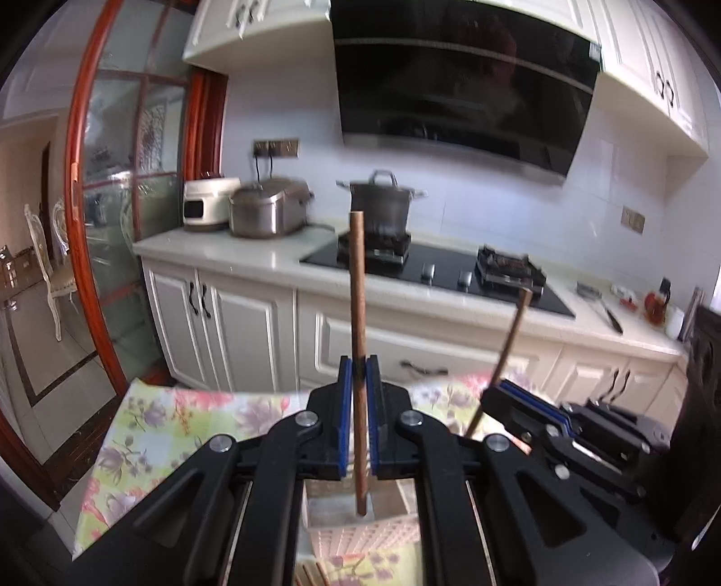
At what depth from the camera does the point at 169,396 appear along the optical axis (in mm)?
373

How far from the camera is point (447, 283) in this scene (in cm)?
71.9

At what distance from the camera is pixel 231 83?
104.9 cm

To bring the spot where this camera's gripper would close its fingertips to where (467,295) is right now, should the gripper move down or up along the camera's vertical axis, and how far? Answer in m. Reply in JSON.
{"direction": "up", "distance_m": 0.039}

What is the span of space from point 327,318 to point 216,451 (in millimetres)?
680

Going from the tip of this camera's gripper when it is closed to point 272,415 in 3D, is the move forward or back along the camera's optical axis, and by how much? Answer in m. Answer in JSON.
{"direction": "forward", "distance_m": 0.260}

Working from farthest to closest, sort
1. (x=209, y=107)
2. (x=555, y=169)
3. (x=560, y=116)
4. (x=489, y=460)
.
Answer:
(x=209, y=107) > (x=555, y=169) > (x=560, y=116) > (x=489, y=460)

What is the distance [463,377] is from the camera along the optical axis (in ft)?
1.701

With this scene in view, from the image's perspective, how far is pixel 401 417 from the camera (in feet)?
0.252

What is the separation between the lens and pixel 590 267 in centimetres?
97.2

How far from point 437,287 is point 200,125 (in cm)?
142.7

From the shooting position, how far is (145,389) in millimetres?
369

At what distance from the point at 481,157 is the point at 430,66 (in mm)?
438

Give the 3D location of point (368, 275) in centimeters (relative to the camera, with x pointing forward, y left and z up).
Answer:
(71.3, -2.3, 5.4)

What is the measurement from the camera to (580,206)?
889mm

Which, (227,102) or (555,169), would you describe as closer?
(555,169)

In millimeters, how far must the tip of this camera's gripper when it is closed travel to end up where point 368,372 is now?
23

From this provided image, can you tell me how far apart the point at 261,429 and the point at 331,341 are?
1.371ft

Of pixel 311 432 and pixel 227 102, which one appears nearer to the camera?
pixel 311 432

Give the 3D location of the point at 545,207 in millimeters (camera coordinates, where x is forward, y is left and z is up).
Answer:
(948, -793, 382)

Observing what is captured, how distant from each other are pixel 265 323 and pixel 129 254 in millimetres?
868

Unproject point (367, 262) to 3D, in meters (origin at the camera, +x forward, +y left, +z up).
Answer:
(0.810, -0.025, 0.101)

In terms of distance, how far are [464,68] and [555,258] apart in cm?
87.4

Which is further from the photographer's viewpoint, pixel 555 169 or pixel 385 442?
pixel 555 169

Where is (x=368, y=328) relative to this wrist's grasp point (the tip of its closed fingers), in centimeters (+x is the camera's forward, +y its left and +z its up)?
(59.1, -2.5, -4.9)

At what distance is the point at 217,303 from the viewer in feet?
2.749

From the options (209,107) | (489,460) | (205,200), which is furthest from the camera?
(209,107)
